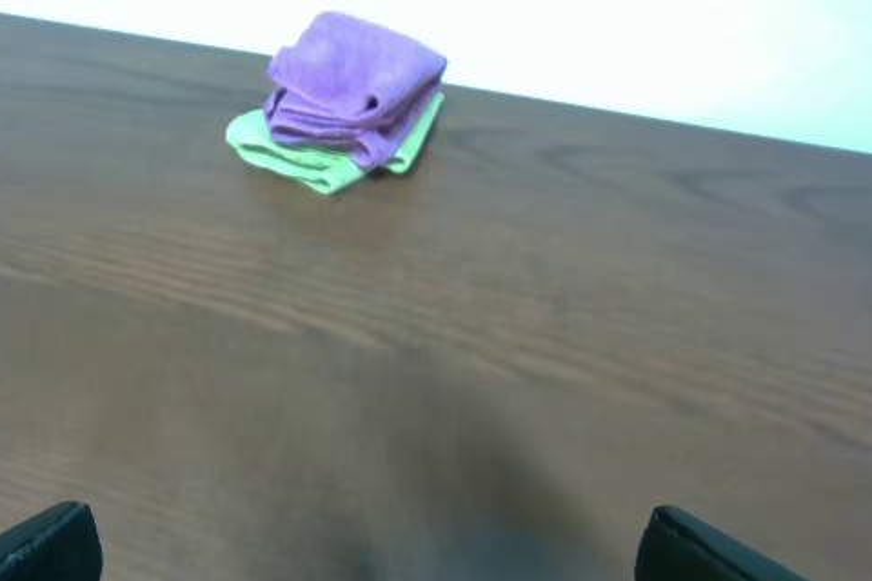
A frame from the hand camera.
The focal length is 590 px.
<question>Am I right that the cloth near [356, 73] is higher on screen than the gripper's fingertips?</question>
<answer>Yes.</answer>
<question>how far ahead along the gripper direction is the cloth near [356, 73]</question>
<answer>Roughly 0.402 m ahead of the tips.</answer>
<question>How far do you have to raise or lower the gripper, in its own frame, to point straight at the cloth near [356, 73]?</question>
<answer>Move 0.049 m up.</answer>
